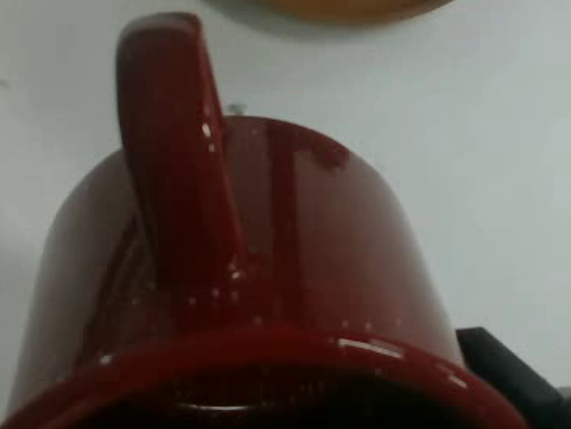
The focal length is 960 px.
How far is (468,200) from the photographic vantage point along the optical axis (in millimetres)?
381

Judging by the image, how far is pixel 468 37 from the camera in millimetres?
384

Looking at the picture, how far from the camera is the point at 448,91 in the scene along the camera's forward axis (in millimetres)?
382

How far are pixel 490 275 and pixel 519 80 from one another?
7.9 cm

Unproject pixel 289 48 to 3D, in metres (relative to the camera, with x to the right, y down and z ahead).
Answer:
(0.002, -0.065, 0.377)

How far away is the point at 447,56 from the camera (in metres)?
0.38

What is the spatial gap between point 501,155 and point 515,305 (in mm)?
60

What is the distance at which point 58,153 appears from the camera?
36.5 cm

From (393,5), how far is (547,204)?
0.333 ft

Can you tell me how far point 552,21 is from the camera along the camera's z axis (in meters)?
0.39

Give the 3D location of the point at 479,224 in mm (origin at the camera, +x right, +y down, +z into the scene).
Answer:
(77, 4, 380)

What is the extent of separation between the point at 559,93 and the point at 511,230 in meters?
0.06

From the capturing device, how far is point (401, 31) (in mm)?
381

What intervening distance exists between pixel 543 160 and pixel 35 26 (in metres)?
0.20

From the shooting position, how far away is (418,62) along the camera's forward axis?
38.2cm

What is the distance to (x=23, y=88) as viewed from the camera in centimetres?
36.6

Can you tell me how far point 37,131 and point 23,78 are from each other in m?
0.02

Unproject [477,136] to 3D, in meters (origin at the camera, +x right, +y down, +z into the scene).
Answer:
(0.077, -0.031, 0.383)
